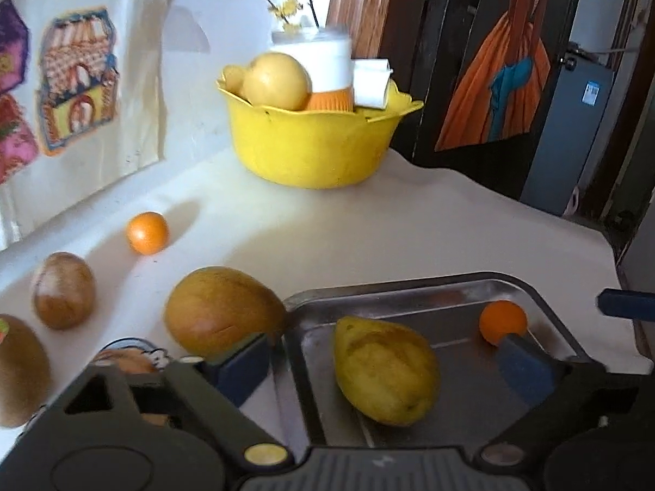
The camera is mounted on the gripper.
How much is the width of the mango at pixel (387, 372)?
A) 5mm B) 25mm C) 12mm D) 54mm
D
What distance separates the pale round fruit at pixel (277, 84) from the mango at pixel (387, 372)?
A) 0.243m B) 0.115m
A
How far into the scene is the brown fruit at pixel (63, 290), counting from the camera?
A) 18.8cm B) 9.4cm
A
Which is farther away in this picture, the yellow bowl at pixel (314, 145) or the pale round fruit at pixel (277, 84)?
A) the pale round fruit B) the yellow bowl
B
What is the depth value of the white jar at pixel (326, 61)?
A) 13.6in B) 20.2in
A
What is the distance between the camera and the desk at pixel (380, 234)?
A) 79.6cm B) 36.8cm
B
